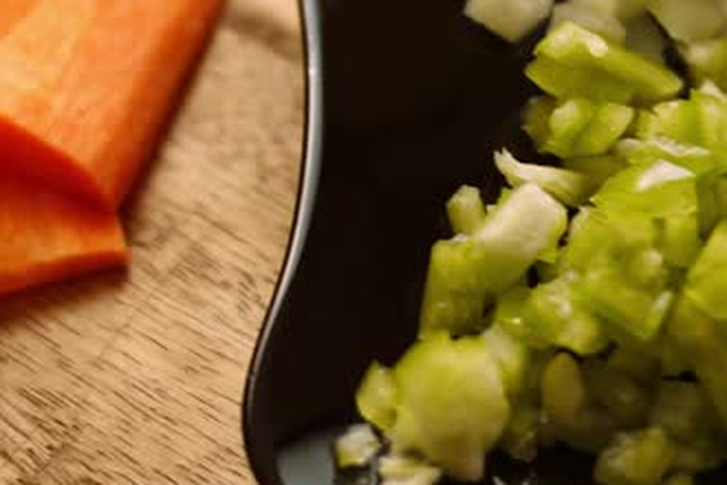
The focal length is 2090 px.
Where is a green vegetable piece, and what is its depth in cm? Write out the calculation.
Location: (609, 62)
Endpoints: (547, 36), (681, 89)
Size in pixels = sqrt((681 - 547)**2 + (89 - 36)**2) = 144 px
Actual size ~ 2.3 cm
Distance from the camera = focal length * actual size / size in pixels = 2090 * 2.3 / 144 = 33.4 cm
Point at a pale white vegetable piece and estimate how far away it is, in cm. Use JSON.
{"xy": [514, 1], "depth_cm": 34.8}
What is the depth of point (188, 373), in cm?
33.8
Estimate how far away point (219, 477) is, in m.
0.33
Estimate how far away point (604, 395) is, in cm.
30.2
